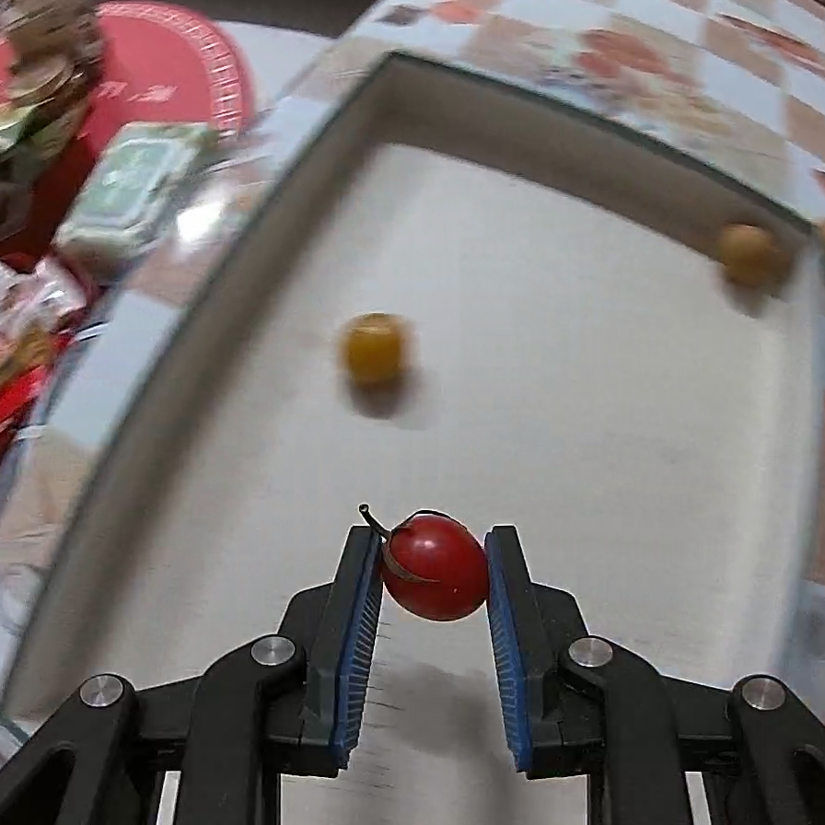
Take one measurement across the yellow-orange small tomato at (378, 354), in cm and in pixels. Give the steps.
Real size ≈ 2.1 cm
Edges: (340, 354), (407, 354)
Size in pixels = 407 - 340 = 67 px
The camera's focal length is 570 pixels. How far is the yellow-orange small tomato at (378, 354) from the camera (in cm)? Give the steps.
Depth = focal length · real size / size in pixels = 570 · 2.1 / 67 = 17.9 cm
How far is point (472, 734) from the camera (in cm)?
15.1
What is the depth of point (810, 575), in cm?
18.4
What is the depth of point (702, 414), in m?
0.200
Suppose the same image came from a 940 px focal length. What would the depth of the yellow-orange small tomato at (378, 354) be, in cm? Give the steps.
Depth = focal length · real size / size in pixels = 940 · 2.1 / 67 = 29.5 cm
